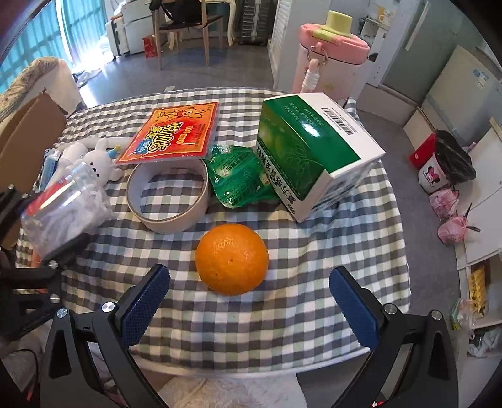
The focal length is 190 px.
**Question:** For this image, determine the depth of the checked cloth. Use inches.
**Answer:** The depth is 6.5 inches.

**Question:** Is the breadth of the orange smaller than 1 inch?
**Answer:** Nope.

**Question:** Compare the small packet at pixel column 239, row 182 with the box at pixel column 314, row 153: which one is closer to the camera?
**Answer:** Going with the box.

